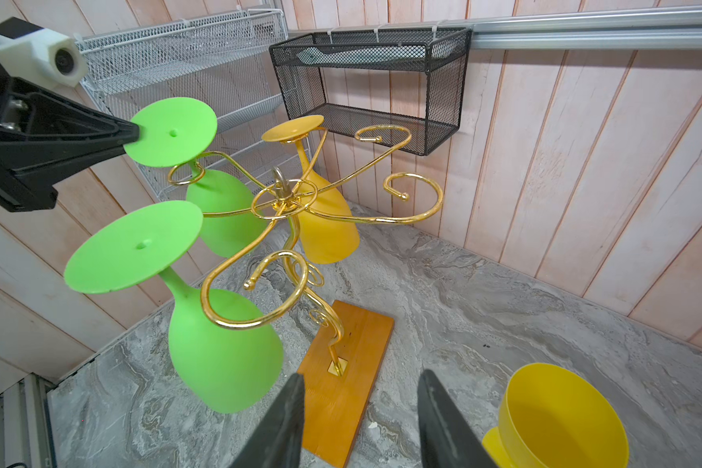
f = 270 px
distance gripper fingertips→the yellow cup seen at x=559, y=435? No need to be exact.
294mm.
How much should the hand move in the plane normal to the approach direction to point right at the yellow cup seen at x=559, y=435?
Right 198mm, down 196mm.
